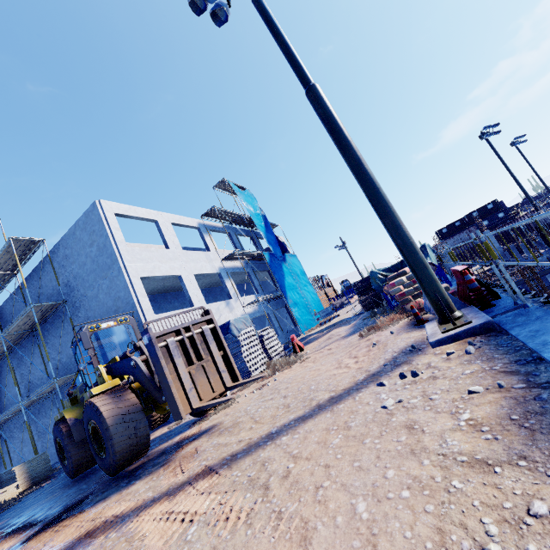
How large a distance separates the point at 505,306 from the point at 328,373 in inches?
150

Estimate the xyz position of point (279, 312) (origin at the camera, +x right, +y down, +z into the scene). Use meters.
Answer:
(0.58, 4.62, 34.00)

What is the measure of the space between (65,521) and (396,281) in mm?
9623

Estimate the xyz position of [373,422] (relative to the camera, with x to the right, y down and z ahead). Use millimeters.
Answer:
(1157, 1732, 3232)

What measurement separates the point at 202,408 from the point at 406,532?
4.90 meters

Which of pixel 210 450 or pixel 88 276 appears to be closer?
pixel 210 450

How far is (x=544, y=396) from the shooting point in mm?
2279

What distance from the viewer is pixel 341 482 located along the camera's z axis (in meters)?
2.46

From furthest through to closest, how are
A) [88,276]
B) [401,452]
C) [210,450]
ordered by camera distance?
[88,276], [210,450], [401,452]

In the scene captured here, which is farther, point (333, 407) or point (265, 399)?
point (265, 399)

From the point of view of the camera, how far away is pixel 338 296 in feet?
141

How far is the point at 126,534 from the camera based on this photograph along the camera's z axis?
341cm

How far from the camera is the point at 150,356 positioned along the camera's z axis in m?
6.22

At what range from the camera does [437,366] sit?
388cm

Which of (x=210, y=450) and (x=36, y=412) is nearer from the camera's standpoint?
(x=210, y=450)

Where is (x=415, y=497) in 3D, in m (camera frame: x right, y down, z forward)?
(0.99, 1.56, 1.94)

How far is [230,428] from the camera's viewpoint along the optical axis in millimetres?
6012

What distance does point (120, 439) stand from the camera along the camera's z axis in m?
6.29

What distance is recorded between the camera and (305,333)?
22.8 meters

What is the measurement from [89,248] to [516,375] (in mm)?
17795

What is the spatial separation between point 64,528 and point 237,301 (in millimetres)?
16054

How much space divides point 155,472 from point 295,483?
4.21 metres

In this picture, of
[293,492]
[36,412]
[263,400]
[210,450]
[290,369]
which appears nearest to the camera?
[293,492]
